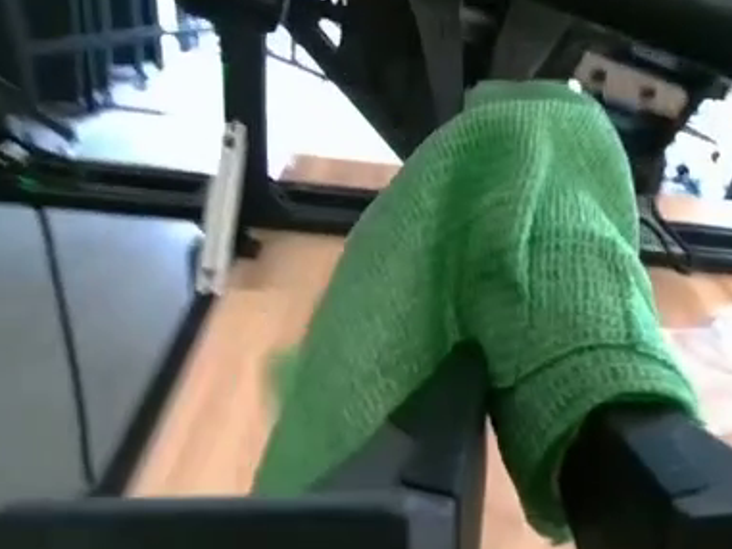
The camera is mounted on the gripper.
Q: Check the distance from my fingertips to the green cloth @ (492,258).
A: Approximately 0.9 inches
